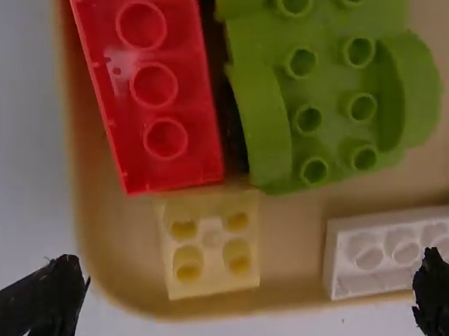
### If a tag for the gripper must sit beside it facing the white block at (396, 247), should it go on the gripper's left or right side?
Right.

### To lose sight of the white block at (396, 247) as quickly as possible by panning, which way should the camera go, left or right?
Left.

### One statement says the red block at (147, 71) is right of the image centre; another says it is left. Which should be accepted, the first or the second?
The second.

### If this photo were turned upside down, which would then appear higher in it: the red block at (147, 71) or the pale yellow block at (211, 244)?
The pale yellow block.

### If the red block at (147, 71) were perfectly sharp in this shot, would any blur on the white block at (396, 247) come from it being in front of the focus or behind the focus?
Behind the focus.

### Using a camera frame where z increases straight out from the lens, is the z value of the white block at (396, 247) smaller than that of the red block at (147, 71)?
No.

